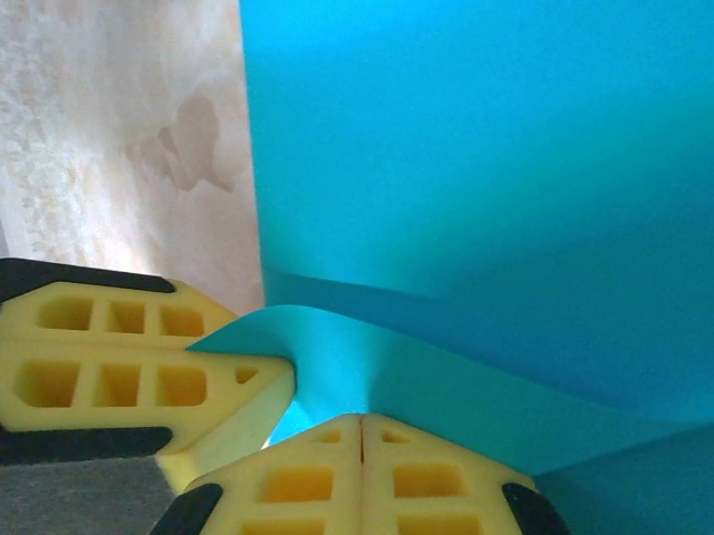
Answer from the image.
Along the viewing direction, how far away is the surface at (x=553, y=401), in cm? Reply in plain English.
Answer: In camera coordinates, the surface at (x=553, y=401) has a depth of 6.4 centimetres.
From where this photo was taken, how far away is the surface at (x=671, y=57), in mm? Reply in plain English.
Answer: The distance between the lens and the surface at (x=671, y=57) is 47 millimetres.
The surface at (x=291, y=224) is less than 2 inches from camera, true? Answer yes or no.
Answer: no
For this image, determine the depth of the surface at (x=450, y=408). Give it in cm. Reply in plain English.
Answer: From the lens, the surface at (x=450, y=408) is about 7.7 centimetres away.
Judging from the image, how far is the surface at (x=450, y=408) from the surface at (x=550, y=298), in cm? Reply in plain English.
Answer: Taking depth into account, the surface at (x=450, y=408) and the surface at (x=550, y=298) are 2.8 centimetres apart.
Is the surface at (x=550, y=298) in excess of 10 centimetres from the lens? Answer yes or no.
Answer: no
